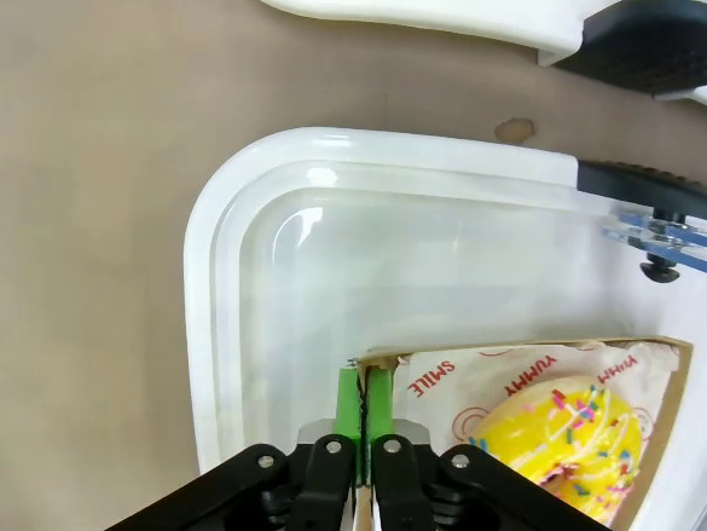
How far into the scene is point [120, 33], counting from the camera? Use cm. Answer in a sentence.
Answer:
Its depth is about 14.2 centimeters.
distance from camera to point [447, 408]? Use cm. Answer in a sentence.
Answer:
That's 16.4 centimeters.
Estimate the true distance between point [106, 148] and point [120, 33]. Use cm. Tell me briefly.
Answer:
About 4.8 centimeters, straight-line.
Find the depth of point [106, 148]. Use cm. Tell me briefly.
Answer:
Depth: 15.3 centimeters.
